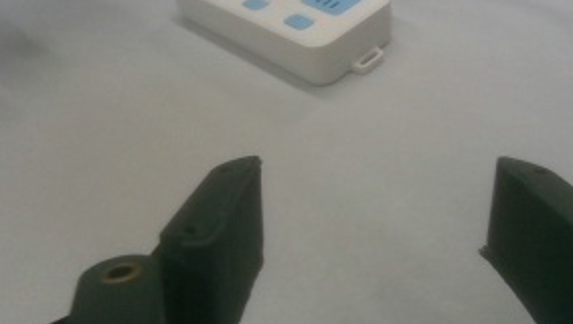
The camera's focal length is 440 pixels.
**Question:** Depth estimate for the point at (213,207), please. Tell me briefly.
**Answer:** I'd say 80 millimeters.

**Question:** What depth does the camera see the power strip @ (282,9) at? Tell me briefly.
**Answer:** Somewhere near 278 millimeters.

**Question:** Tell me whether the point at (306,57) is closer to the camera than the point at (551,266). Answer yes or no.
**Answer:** No

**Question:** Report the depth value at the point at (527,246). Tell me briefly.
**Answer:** Depth: 80 millimeters.

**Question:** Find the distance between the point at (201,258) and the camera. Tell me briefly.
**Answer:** The depth is 69 millimeters.

